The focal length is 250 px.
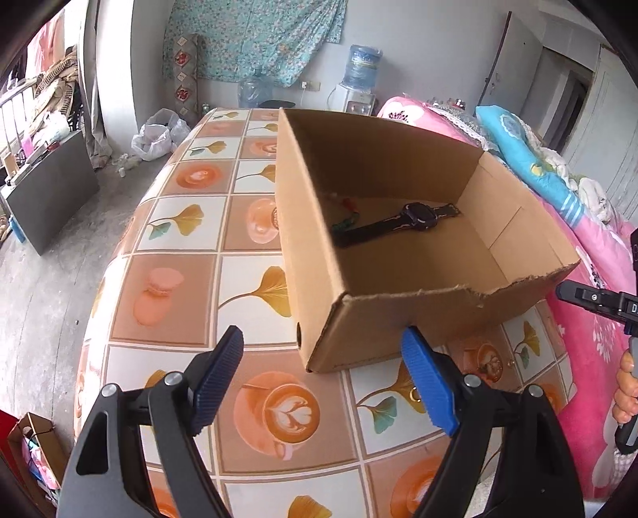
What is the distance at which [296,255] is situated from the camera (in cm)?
15.9

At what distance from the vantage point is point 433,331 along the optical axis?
0.463 feet

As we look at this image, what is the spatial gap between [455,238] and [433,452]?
0.881 feet

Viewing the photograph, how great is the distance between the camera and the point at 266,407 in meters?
0.150

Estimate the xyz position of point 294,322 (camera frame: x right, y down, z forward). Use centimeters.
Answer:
(-2.0, 4.3, 19.3)

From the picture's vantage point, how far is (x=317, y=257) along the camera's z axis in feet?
0.341

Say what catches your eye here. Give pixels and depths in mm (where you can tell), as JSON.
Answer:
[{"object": "open cardboard box", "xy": [303, 239]}, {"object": "bead bracelet", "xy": [346, 211]}, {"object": "blue pillow", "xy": [518, 148]}, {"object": "tile-pattern cloth", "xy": [179, 279], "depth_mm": 199}, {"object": "floor", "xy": [48, 299]}, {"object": "black watch", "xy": [414, 217], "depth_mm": 289}]

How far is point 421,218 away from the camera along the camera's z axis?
0.949 feet

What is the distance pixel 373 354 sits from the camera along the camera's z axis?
5.94 inches

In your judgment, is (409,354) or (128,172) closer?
(409,354)

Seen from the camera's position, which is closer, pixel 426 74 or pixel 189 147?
pixel 189 147

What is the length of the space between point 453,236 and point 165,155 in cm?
160.7

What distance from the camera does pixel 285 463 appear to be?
0.126 m

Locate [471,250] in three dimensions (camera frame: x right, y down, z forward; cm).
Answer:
(21.2, -2.6, 29.5)

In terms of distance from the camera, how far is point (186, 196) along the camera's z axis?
0.268m

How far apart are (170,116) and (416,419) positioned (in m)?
1.882

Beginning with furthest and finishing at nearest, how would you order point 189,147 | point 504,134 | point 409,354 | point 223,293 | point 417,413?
point 504,134, point 189,147, point 223,293, point 417,413, point 409,354

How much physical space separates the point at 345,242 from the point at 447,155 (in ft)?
0.661
